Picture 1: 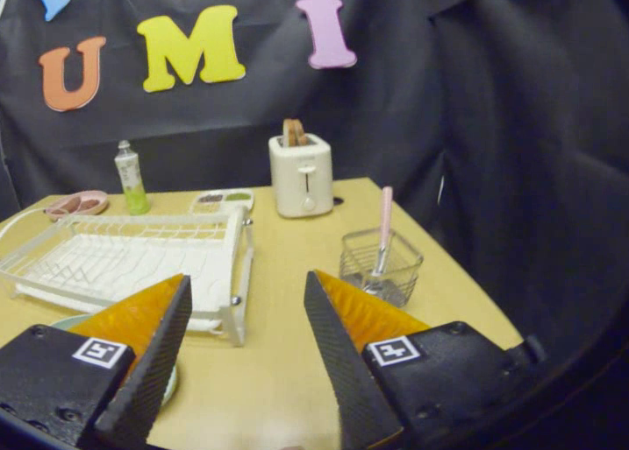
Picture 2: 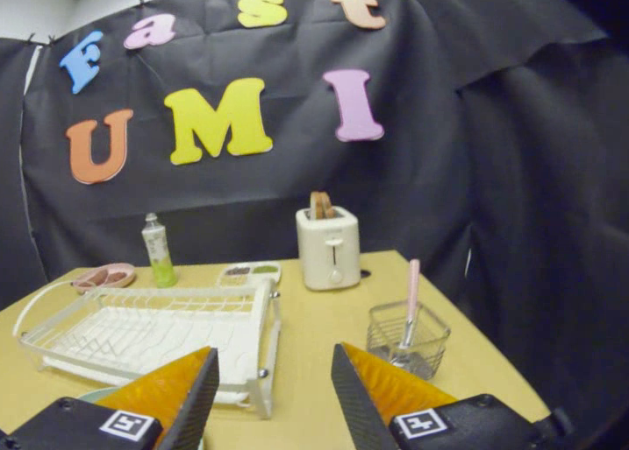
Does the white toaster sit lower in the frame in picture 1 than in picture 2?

no

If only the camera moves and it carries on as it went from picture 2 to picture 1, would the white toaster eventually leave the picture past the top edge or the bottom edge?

the top edge

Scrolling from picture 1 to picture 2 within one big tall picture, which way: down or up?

up

